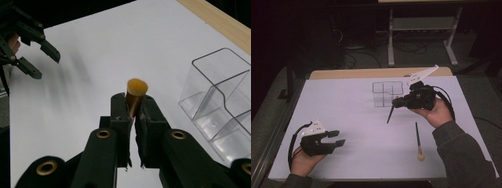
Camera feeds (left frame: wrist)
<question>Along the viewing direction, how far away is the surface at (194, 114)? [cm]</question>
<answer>28cm</answer>
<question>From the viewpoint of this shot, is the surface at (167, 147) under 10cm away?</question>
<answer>yes</answer>
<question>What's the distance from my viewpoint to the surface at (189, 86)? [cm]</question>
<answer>27cm</answer>
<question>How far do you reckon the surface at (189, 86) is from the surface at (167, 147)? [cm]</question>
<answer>22cm</answer>
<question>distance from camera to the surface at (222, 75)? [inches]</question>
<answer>11in</answer>
